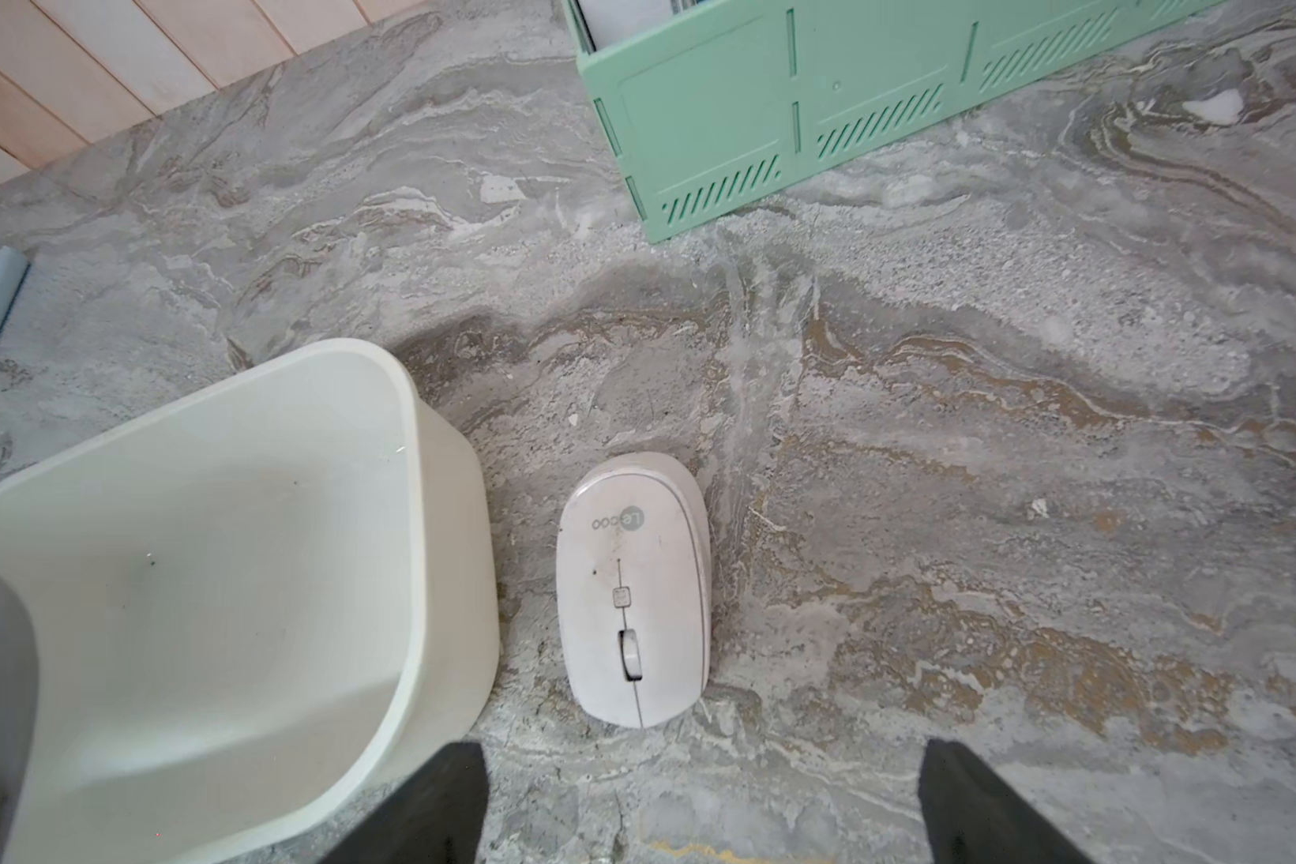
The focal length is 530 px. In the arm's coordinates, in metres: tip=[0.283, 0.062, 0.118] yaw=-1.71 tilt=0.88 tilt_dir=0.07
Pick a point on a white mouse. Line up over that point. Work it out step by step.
White mouse: at (631, 591)
Going straight down, the gripper lands at: (782, 736)
Gap right in the image ≈ -0.050 m
Gap up in the image ≈ 0.045 m
Image right, in the arm's axes = (cos(yaw), sin(yaw)) = (cos(-1.71), sin(-1.71)) = (-0.139, -0.990)
Image up, in the arm's axes = (-sin(yaw), cos(yaw)) = (0.990, -0.139)
Move = gap right × image right + gap up × image up = -0.050 × (-0.139, -0.990) + 0.045 × (0.990, -0.139) = (0.052, 0.043) m
New position = tip + move = (0.283, 0.062) + (0.052, 0.043) = (0.335, 0.105) m
Length of the move = √(0.052² + 0.043²) = 0.067 m
Lined up before the move (within 0.02 m)? 0.067 ≥ 0.02, so no
